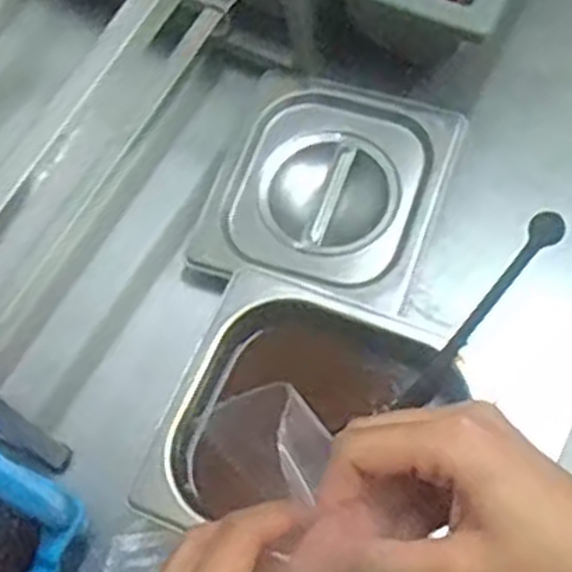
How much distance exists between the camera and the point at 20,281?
70.0 centimetres

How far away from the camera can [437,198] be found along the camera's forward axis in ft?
2.190

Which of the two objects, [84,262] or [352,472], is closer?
[352,472]

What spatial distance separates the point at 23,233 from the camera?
704 mm

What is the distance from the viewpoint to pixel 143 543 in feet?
1.987

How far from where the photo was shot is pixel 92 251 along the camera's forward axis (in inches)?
28.90

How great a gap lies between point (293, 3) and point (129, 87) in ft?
0.473

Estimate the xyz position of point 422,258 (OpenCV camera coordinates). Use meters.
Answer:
(0.099, -0.020, 0.656)

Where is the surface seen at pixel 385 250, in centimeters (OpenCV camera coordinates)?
(7.2, -2.6, 65.6)

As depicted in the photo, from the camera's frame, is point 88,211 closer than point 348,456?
No

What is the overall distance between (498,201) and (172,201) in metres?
0.265

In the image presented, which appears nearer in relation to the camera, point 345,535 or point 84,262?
point 345,535

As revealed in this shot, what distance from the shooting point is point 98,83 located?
2.350 ft

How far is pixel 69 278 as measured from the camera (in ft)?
2.371

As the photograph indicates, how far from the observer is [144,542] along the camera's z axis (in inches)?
23.90

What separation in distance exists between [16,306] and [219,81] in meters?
0.238

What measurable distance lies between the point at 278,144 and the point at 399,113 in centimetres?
9.4

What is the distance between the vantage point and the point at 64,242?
722 mm

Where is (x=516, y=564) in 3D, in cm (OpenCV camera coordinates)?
(8.0, 9.7, 30.9)

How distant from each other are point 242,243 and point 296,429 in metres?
0.324
